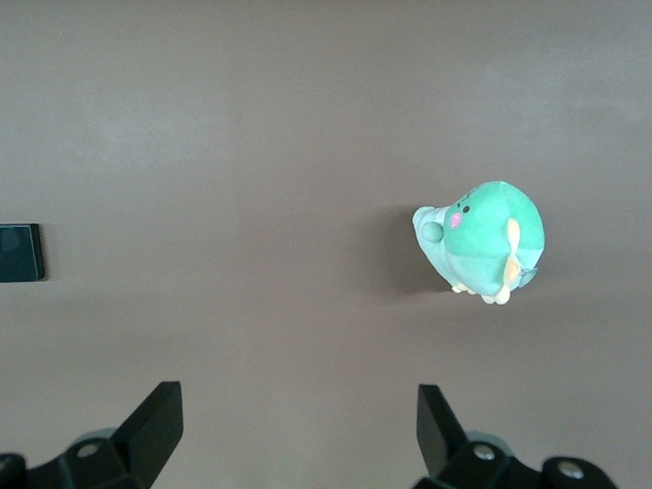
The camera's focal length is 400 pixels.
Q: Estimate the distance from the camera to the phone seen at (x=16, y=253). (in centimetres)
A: 57.0
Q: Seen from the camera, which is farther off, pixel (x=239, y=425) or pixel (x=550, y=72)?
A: pixel (x=239, y=425)
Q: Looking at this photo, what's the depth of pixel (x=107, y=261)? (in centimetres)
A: 59.0
